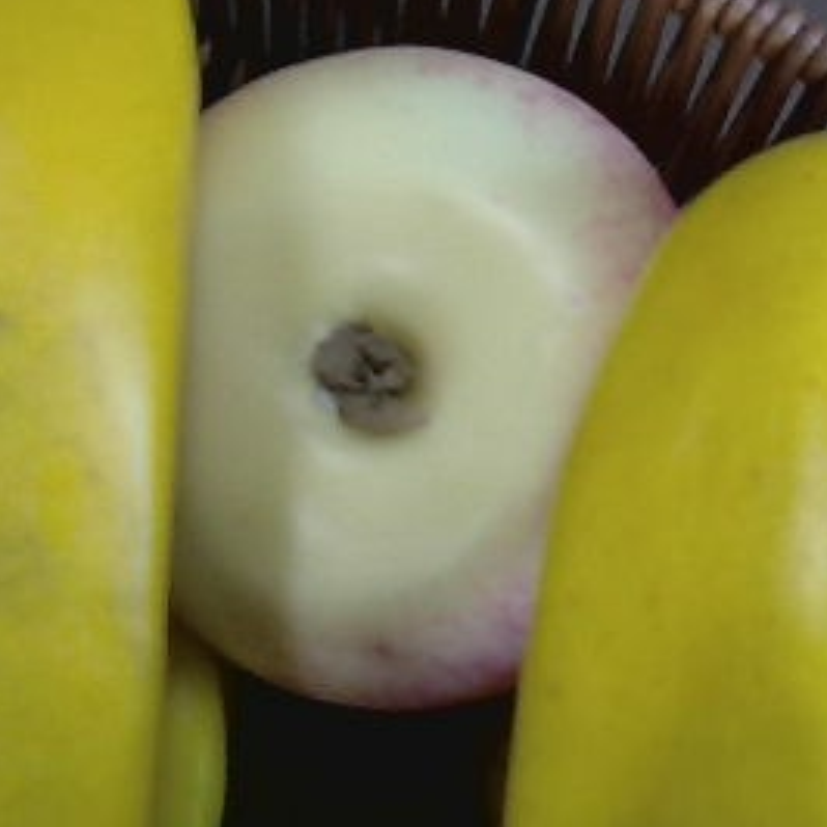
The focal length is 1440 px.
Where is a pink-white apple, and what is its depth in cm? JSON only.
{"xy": [424, 231], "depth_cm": 15.2}
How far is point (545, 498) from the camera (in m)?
0.152
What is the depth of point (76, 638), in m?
0.120
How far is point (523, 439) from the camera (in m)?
0.151
